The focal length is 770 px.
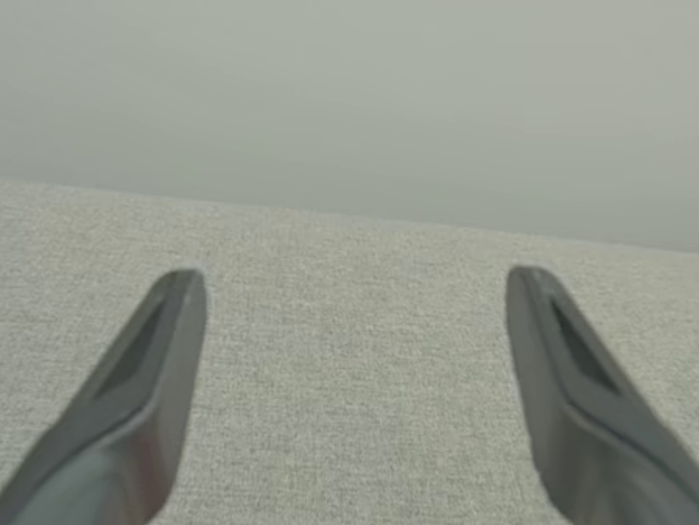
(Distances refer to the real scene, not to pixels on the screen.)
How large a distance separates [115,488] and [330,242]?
36.5 cm

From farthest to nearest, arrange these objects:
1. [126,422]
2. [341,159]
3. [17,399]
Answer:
[341,159]
[17,399]
[126,422]

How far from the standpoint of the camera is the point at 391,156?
0.710m

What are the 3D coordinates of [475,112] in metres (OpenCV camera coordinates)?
(0.113, -0.136, 0.688)

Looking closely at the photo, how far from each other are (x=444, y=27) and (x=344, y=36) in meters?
0.085

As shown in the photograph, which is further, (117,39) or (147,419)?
(117,39)

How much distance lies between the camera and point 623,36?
2.152 ft

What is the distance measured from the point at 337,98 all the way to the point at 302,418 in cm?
43.3

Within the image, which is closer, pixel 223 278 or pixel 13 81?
pixel 223 278

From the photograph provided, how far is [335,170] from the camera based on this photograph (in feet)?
2.351

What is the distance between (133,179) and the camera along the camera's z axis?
0.717 metres

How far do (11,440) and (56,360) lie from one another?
4.5 cm

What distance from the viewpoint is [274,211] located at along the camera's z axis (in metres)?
0.470

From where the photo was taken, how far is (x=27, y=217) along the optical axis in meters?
0.410

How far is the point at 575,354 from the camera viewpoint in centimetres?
9.2

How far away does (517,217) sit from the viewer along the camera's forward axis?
0.748m

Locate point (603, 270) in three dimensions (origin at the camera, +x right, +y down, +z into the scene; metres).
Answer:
(0.151, 0.004, 0.460)

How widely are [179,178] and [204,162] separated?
3.0cm

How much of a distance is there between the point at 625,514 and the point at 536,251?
41.6 centimetres

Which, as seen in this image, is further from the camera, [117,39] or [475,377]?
[117,39]

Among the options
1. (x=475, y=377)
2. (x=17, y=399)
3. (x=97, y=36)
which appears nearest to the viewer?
(x=17, y=399)

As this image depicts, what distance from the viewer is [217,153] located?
705 millimetres

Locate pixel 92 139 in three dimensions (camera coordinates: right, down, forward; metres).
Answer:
(-0.240, -0.115, 0.697)
